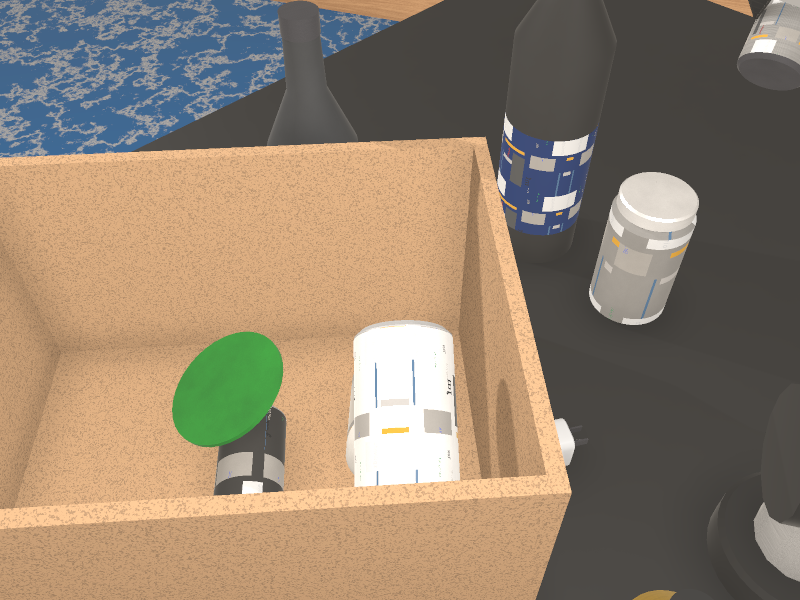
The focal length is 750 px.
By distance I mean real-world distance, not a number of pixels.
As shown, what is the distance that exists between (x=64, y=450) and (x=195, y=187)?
10.14 inches

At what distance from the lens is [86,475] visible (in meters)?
0.624

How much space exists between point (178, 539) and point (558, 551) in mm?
316

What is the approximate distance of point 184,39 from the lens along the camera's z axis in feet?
9.375

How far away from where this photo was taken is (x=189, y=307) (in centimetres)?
67.8

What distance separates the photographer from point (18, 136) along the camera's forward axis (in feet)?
8.004

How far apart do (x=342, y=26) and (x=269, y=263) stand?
250.1 centimetres

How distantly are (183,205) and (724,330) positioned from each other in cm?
51.6

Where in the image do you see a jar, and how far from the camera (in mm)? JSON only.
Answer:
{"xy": [643, 247], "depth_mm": 655}

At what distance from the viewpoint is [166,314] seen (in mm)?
683

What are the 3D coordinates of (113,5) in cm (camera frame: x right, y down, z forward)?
(-116.3, -119.5, 304.5)

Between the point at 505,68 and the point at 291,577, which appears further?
the point at 505,68

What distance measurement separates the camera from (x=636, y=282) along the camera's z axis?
2.250 feet

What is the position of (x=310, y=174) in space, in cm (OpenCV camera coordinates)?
(-6.9, -9.7, 57.7)

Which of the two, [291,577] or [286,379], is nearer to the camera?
[291,577]

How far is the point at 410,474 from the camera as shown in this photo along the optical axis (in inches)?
17.32

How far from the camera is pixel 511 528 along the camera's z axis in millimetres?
398

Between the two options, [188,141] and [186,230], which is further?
[188,141]

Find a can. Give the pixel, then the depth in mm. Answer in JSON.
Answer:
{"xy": [404, 404], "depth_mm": 453}
